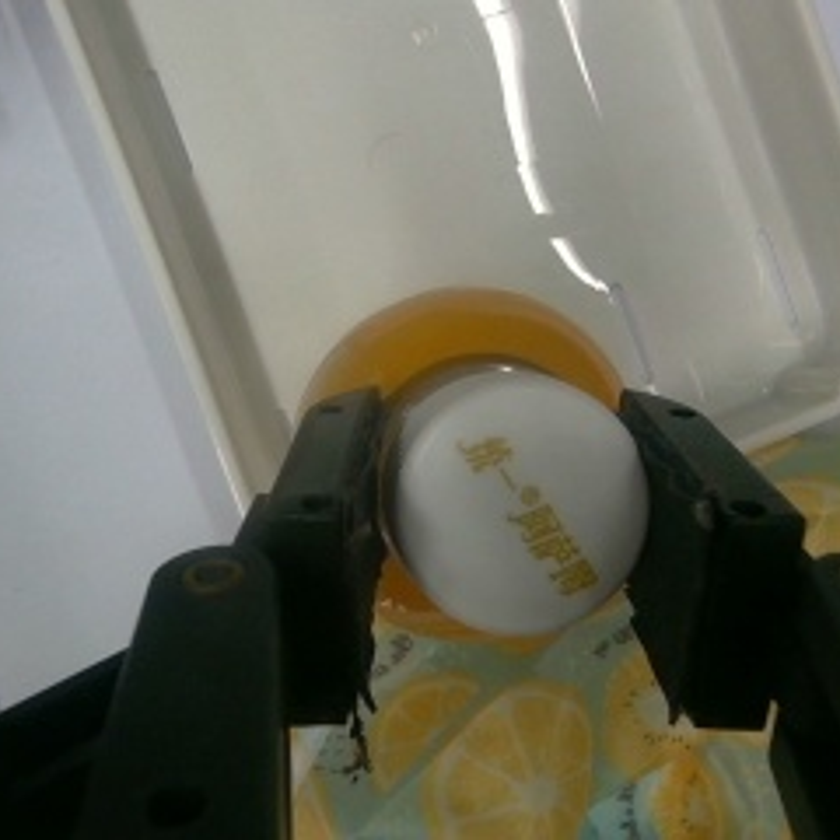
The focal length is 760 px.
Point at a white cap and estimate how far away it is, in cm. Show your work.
Position in the image: (519, 488)
Edges: (518, 372), (518, 635)
Size in pixels = 635 - 372 = 263 px
Actual size: about 3.1 cm
Depth = focal length * actual size / size in pixels = 760 * 3.1 / 263 = 9.0 cm
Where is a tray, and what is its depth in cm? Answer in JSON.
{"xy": [589, 155], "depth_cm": 25.0}
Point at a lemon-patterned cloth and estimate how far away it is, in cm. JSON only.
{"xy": [530, 747], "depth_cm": 17.2}
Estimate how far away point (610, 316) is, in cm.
25.1
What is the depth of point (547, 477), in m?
0.09
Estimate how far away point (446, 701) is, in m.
0.18
